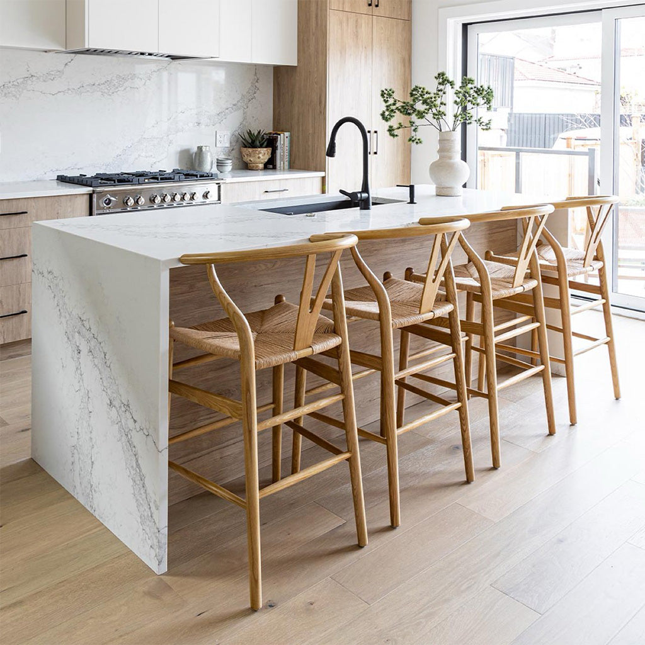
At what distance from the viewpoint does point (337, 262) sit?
2.03m

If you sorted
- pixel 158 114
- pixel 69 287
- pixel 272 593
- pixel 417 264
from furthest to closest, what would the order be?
pixel 158 114, pixel 417 264, pixel 69 287, pixel 272 593

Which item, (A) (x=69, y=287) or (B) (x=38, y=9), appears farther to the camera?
(B) (x=38, y=9)

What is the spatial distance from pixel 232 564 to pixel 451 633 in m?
0.65

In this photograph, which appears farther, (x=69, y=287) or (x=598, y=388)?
(x=598, y=388)

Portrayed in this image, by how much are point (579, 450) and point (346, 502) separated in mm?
967

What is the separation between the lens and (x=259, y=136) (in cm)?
548

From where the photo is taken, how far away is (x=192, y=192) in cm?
462

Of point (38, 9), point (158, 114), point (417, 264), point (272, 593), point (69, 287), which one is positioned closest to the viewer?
point (272, 593)

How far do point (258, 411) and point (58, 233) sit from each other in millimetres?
903

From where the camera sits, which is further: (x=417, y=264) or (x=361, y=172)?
(x=361, y=172)

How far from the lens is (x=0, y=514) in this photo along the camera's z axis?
2.41 metres

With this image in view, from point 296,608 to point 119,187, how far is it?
298 cm

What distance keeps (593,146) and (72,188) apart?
3278 millimetres

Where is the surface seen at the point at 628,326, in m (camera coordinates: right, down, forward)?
(1.86, 0.02, 4.64)

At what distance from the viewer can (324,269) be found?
2.78 m

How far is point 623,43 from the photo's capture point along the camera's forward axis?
4.72m

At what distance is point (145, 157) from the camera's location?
5039mm

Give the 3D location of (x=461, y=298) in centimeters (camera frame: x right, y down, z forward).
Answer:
(64, -11, 350)

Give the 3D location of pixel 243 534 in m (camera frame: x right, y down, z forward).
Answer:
(-0.24, 0.64, 2.31)

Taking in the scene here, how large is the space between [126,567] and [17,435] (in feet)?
3.59

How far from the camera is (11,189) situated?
4.02m

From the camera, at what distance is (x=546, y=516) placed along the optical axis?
7.86 feet
